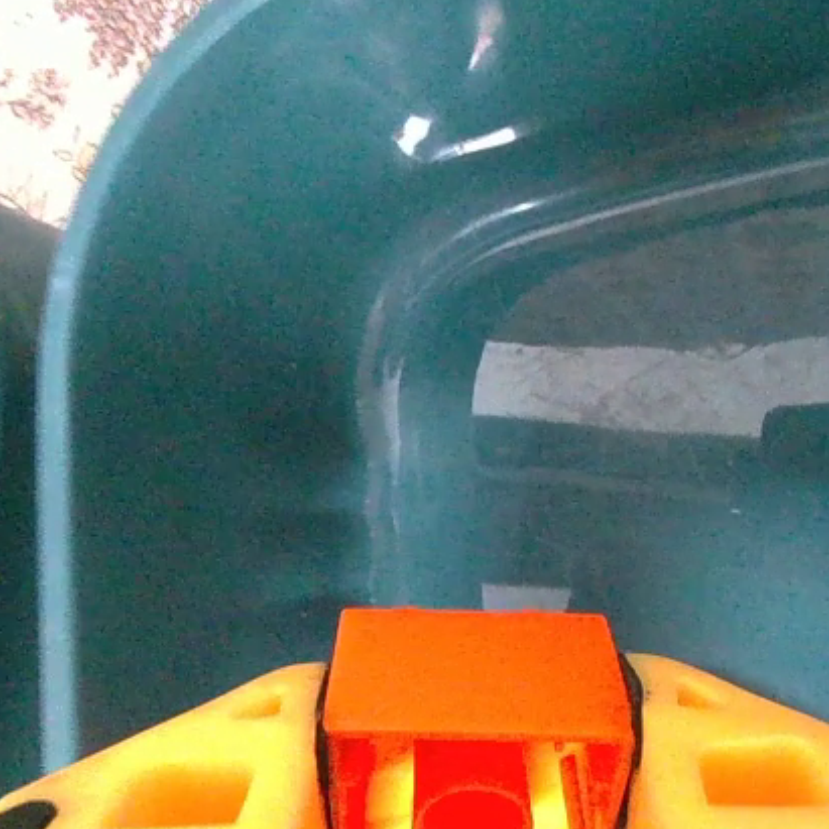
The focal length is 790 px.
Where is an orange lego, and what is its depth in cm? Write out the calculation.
Location: (479, 729)
Endpoints: (327, 750), (632, 750)
Apparent span = 632 - 327 = 305 px
Actual span: about 3.0 cm
Distance from the camera = focal length * actual span / apparent span = 790 * 3.0 / 305 = 7.8 cm
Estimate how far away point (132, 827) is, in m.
0.06
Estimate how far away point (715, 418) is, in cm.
12.9
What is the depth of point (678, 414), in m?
0.13
